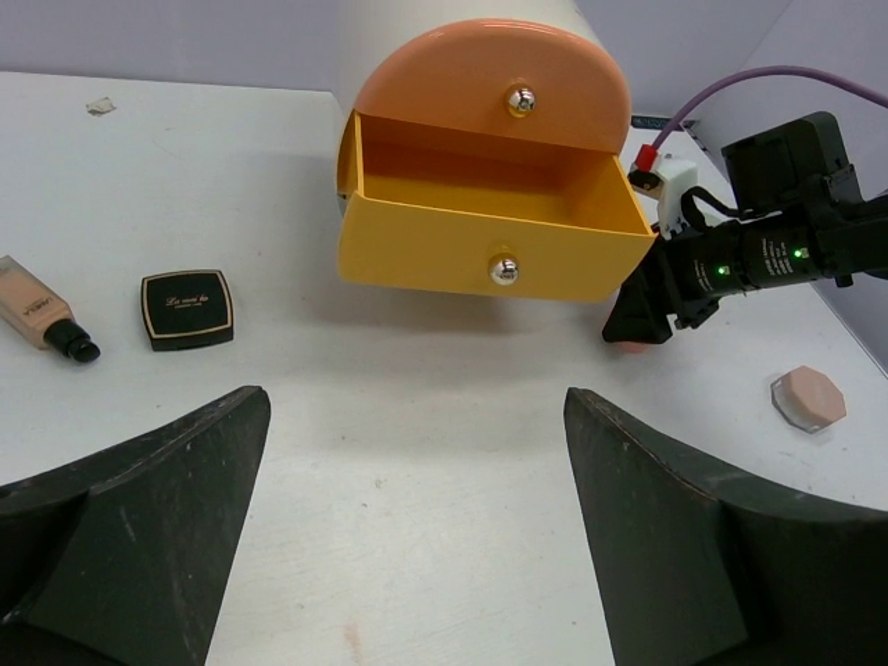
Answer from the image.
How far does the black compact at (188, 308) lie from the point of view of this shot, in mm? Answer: 432 millimeters
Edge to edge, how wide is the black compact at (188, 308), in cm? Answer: 6.5 centimeters
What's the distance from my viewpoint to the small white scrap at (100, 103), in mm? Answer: 556 millimeters
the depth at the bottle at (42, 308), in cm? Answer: 38.7 centimeters
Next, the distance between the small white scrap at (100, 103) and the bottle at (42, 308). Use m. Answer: 0.285 meters
